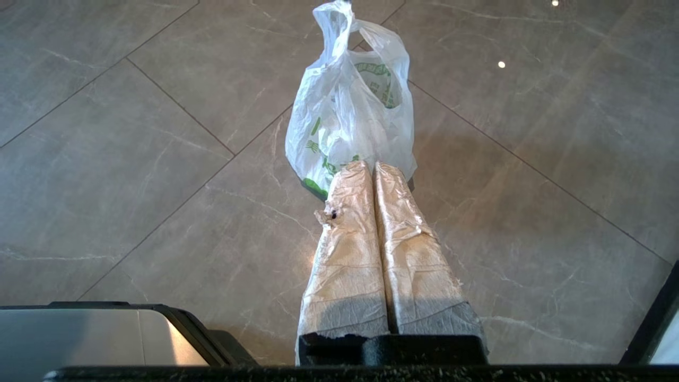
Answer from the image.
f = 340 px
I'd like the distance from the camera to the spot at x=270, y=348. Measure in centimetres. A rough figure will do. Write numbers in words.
Sixty-three centimetres
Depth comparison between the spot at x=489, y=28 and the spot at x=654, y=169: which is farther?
The spot at x=489, y=28
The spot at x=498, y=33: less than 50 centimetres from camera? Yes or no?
No
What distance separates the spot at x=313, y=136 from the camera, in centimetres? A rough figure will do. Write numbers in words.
Fifty-eight centimetres
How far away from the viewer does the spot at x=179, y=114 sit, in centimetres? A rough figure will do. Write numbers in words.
Eighty-one centimetres
